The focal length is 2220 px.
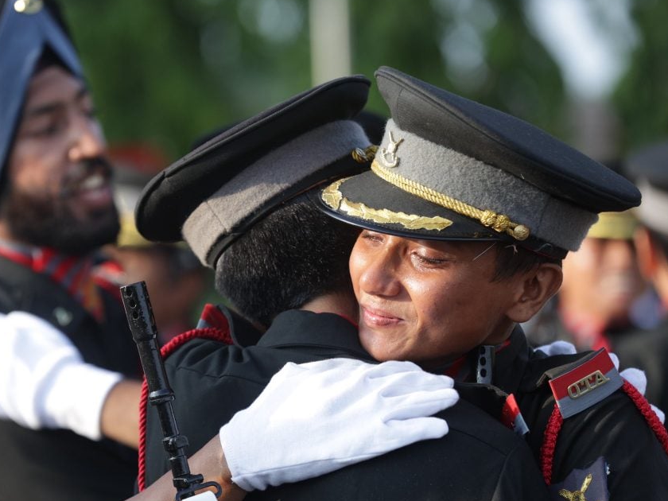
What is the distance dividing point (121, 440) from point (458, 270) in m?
1.94

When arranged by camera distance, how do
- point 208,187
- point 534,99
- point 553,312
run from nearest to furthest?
point 208,187 < point 553,312 < point 534,99

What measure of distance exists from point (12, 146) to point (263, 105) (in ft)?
85.3

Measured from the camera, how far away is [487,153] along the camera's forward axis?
13.4 ft

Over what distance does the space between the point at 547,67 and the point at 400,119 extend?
79.3 feet

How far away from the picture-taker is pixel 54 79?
737cm

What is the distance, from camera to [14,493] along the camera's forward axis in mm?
6152

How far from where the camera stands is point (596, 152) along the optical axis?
4581 cm

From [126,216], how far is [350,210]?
7710 millimetres

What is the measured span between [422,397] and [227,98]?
28.1 meters

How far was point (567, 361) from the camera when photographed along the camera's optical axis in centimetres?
434

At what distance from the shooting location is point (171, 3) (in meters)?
31.8

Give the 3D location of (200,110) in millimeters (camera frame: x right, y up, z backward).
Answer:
(-1825, 1912, -30448)

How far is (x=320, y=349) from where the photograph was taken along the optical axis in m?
4.18

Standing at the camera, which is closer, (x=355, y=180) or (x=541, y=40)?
(x=355, y=180)

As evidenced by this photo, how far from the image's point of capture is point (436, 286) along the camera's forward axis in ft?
13.7

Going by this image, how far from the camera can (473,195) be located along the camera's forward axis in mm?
4108

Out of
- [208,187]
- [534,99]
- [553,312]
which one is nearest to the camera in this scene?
[208,187]

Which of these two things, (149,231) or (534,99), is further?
(534,99)

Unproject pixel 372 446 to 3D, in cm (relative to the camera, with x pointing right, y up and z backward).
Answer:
(7, -34, -384)

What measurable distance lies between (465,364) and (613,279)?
6.85 meters

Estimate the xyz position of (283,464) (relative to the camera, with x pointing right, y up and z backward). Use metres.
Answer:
(-0.09, -0.37, -3.87)

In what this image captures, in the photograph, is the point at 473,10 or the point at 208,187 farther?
the point at 473,10
